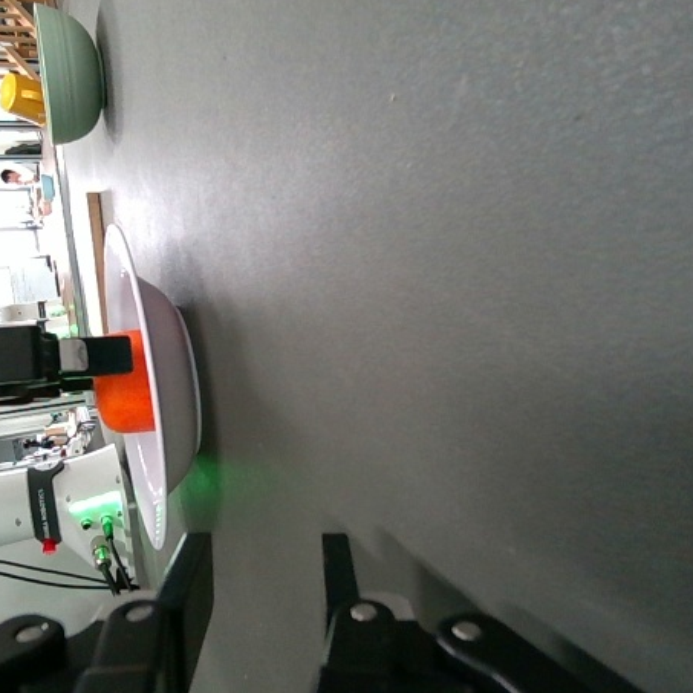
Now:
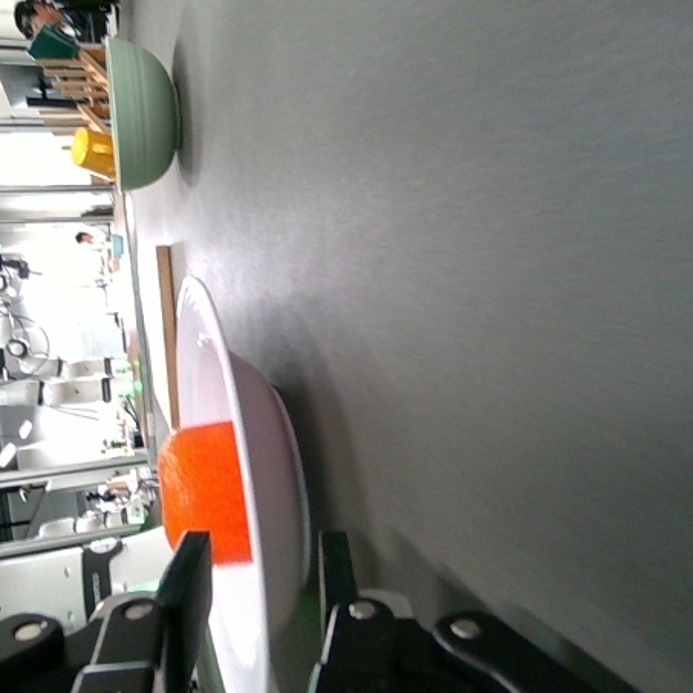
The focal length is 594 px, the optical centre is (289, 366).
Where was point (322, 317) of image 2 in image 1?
[201, 253]
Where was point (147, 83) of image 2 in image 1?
[73, 48]
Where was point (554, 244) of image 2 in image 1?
[284, 212]
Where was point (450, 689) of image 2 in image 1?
on the gripper
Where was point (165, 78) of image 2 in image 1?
[90, 44]
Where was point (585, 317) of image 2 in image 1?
[293, 249]
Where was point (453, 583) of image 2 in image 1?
[263, 405]
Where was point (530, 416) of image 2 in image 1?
[282, 301]
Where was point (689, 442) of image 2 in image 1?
[319, 302]
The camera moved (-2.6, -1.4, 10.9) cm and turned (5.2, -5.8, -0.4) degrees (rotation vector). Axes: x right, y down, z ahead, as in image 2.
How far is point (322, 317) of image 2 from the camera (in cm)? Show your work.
Match in image 1: (201, 253)
Lens distortion: small
Without the rotation = (201, 253) rotated by (-5.2, 5.8, 0.4) degrees = (263, 309)
Parallax in x = 263 − 322 = -59 px
Pixels from centre = 263 − 289 = -26 px
Depth = (focal length × move right − pixels from centre × move ahead) / parallax = (594 × (-2.6) − (-26) × 10.9) / (-59) = (-1544.4 − (-283.4)) / (-59) = -1261 / (-59) = 21.4 cm
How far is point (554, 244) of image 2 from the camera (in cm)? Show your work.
Match in image 1: (284, 212)
Lens distortion: small
Without the rotation = (284, 212) rotated by (-5.2, 5.8, 0.4) degrees = (345, 268)
Parallax in x = 345 − 554 = -209 px
Pixels from centre = 345 − 289 = 56 px
Depth = (focal length × move right − pixels from centre × move ahead) / parallax = (594 × (-2.6) − 56 × 10.9) / (-209) = (-1544.4 − 610.4) / (-209) = -2154.8 / (-209) = 10.3 cm
